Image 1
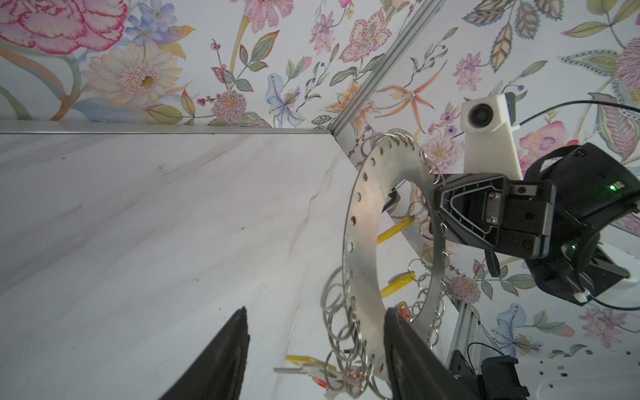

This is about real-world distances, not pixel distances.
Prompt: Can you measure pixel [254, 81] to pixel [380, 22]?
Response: Roughly 39.5 cm.

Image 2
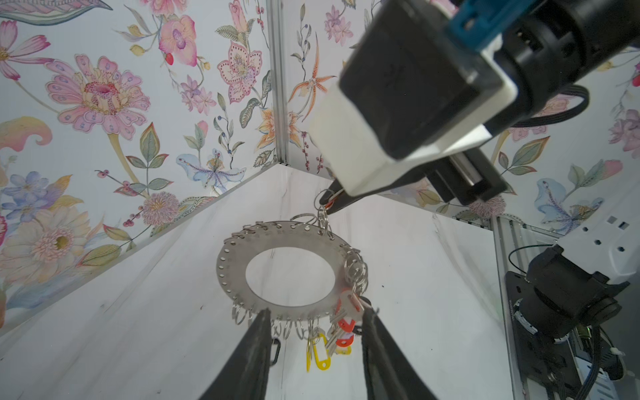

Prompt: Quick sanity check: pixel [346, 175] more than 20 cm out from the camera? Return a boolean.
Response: False

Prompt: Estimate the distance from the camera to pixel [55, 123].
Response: Roughly 39.0 cm.

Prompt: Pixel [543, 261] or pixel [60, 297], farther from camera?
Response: Pixel [60, 297].

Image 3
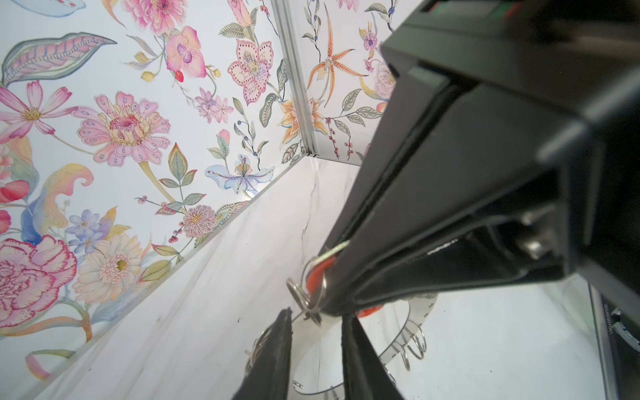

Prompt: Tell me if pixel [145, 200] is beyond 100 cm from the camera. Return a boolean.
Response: False

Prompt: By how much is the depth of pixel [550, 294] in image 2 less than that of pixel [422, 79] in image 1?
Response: 38.9 cm.

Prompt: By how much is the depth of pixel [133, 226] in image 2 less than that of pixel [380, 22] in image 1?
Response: 9.9 cm.

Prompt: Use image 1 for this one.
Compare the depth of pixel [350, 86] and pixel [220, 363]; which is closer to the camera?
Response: Pixel [220, 363].

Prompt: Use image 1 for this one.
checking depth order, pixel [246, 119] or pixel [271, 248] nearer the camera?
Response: Pixel [271, 248].

